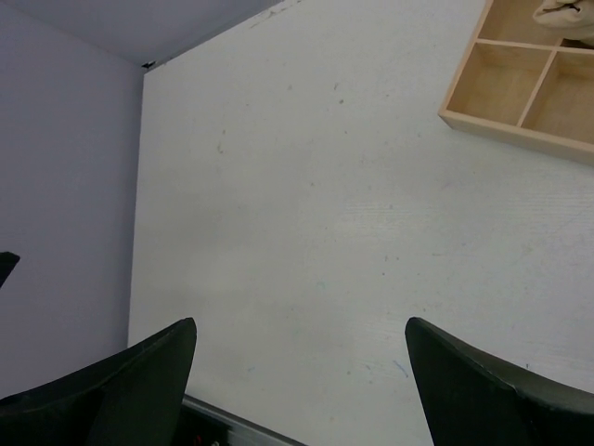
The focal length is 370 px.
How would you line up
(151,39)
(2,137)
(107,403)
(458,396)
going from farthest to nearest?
1. (151,39)
2. (2,137)
3. (458,396)
4. (107,403)

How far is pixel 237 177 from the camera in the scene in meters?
0.63

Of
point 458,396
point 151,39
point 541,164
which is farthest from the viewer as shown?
point 151,39

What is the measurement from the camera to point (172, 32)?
30.32 inches

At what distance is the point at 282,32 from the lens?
0.57 meters

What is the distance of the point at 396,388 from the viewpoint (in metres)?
0.45

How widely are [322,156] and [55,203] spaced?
598mm

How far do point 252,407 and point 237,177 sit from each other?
0.39 m

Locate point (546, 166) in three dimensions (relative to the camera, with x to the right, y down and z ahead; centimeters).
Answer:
(24.0, -6.2, 35.8)

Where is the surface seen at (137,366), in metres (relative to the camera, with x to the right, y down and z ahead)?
(-0.041, 0.034, 0.089)

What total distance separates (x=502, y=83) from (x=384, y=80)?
0.469 ft

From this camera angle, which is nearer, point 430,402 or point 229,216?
point 430,402

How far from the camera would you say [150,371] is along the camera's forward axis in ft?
0.32

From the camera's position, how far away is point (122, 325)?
875mm

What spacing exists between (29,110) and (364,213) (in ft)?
2.30

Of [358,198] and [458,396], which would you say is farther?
[358,198]

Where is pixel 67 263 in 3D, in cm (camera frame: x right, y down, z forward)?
(-51.1, 7.4, 77.8)

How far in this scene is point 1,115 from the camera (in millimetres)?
683

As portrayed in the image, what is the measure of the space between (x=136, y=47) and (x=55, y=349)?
695 mm

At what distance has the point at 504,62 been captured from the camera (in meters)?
0.36

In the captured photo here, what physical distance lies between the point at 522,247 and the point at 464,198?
78 mm

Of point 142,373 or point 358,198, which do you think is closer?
point 142,373

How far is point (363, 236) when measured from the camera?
1.580 feet
